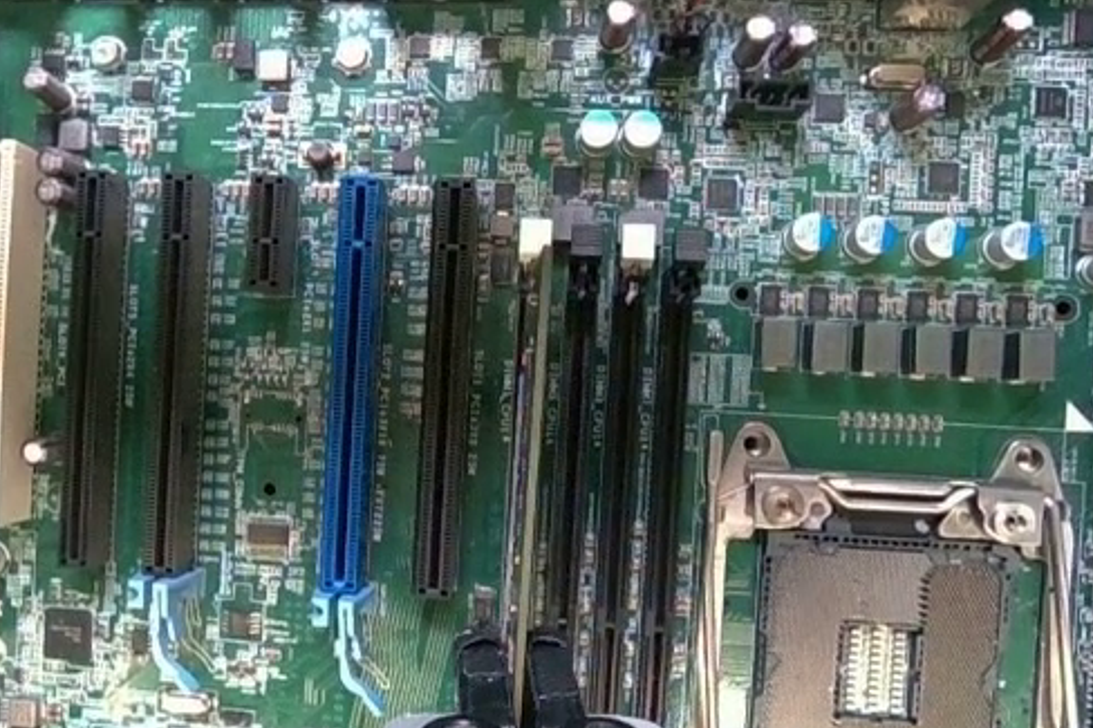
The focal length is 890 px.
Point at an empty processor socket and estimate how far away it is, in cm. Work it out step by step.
Pixel: (867, 641)
Opposite edges: (762, 660), (990, 676)
Size in the image = √((990 - 762)² + (676 - 660)²) = 229 px
Physical size ≈ 4.7 cm
Distance from the camera = focal length · physical size / size in the image = 890 · 4.7 / 229 = 18.3 cm
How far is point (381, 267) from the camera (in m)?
0.197
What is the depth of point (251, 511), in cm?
20.3
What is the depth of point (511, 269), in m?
0.195
